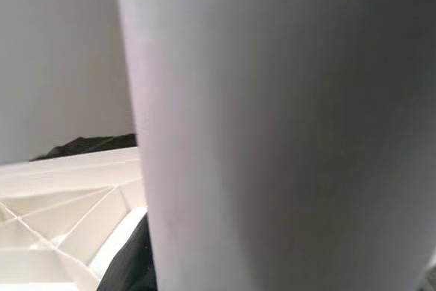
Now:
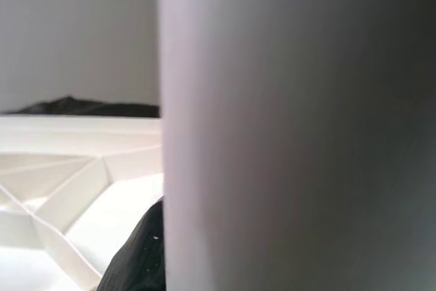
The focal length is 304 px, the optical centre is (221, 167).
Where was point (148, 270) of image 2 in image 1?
on the gripper
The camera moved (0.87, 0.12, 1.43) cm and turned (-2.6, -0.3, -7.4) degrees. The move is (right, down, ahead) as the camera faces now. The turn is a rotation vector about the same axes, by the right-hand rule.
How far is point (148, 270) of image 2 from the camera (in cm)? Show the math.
In image 1: it moves with the camera, so can't triangulate
Depth ≈ 6.6 cm
